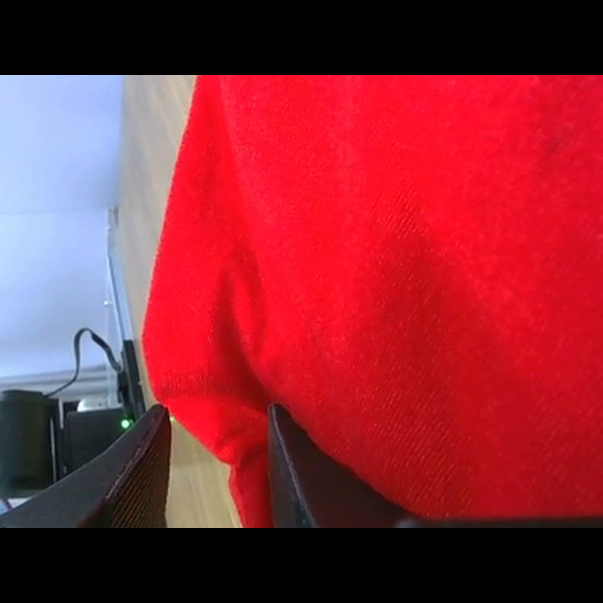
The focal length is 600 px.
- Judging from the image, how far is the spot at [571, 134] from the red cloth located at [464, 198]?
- 1.8 cm
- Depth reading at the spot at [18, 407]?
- 45.6 cm
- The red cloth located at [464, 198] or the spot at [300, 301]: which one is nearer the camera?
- the red cloth located at [464, 198]
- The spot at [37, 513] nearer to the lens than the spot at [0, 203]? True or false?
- true
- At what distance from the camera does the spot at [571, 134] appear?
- 8.1 cm
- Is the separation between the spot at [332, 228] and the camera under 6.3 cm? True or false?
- false
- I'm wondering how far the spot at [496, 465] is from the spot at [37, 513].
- 6.8 cm
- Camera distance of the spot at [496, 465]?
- 9.3 cm
